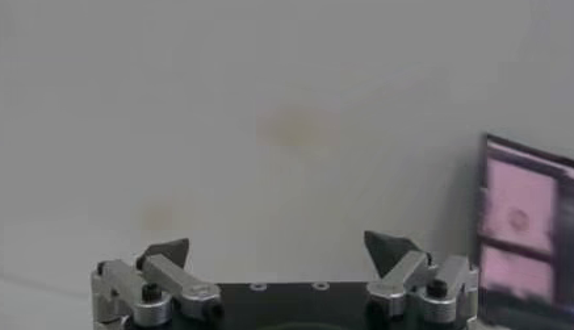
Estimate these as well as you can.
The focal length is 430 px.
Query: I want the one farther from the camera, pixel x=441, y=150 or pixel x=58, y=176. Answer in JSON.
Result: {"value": "pixel x=441, y=150"}
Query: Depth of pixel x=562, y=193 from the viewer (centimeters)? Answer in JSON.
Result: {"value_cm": 68.2}
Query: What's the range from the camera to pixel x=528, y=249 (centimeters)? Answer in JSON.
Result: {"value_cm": 64.6}
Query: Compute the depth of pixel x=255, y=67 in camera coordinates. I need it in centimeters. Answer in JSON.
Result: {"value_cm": 64.1}
